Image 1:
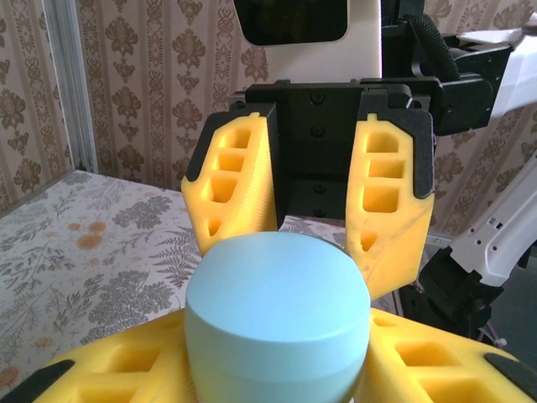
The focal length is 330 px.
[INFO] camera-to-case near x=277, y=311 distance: 61 millimeters.
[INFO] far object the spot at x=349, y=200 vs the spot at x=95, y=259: The spot at x=95, y=259.
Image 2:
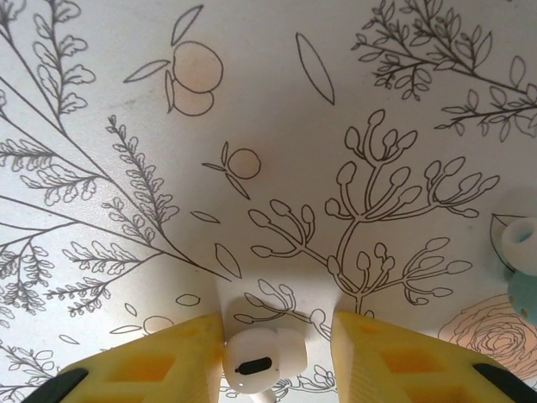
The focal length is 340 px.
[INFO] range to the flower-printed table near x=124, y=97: 64 millimeters.
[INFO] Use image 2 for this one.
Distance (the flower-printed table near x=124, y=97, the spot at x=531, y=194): 87 millimeters.
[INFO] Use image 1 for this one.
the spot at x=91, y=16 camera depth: 642 millimeters.
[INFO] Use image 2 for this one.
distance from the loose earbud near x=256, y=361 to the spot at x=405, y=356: 36 millimeters.
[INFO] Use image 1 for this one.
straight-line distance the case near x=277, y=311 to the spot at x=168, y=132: 742 millimeters.
